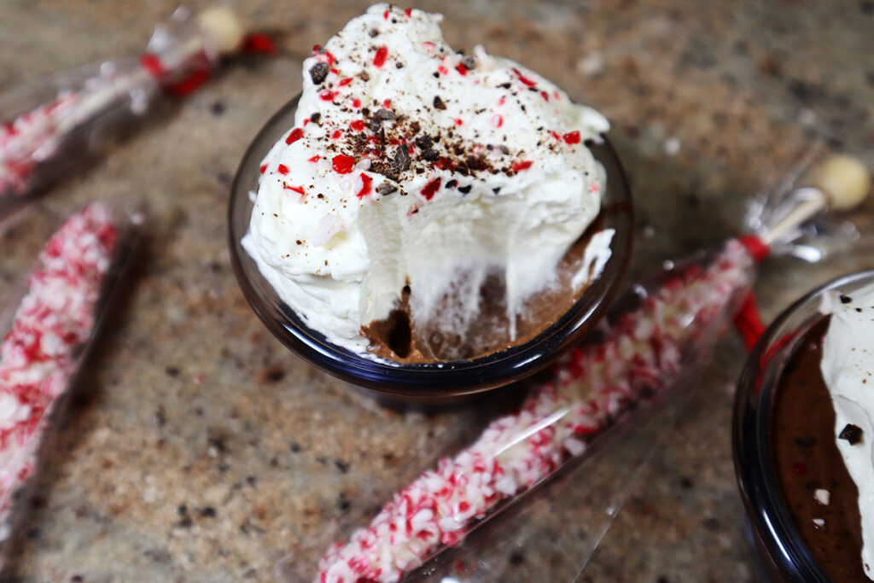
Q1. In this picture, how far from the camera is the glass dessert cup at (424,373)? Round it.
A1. 10in.

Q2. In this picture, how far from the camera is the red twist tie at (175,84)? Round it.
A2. 13in.

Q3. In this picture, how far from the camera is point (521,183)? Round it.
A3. 10in.

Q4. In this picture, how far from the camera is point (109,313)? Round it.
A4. 12in.

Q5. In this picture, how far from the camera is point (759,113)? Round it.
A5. 13in.

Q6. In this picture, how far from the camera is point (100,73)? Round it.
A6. 13in.

